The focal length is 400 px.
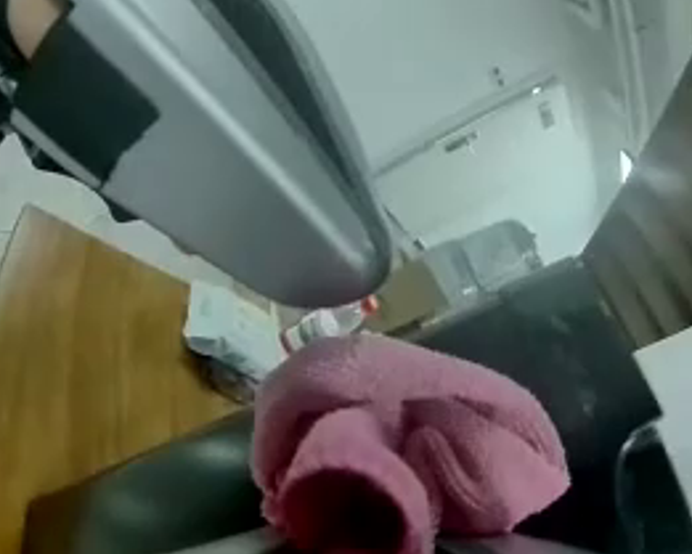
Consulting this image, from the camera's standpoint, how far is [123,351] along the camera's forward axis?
490 mm

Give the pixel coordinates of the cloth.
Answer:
[396,457]

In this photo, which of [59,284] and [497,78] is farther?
[497,78]

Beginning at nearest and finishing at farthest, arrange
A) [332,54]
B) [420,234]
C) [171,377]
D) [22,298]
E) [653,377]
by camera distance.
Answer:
[22,298]
[171,377]
[653,377]
[332,54]
[420,234]

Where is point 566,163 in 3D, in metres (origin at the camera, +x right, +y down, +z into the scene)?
(2.247, -1.231, 3.766)

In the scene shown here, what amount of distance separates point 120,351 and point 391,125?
3.34m

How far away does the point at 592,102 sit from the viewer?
10.686 feet

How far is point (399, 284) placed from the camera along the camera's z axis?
2.15m

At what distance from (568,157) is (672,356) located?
11.132 ft

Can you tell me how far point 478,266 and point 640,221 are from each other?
1.19 m

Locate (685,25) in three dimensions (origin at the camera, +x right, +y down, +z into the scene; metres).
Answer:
(1.800, -1.450, 1.597)

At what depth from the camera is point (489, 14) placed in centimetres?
272.1

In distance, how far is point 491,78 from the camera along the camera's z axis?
3131 mm

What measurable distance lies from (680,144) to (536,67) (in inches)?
61.17

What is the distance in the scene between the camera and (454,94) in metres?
3.23

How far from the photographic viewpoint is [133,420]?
0.45m

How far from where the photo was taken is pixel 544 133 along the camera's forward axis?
3.53m

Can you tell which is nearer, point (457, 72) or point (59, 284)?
point (59, 284)
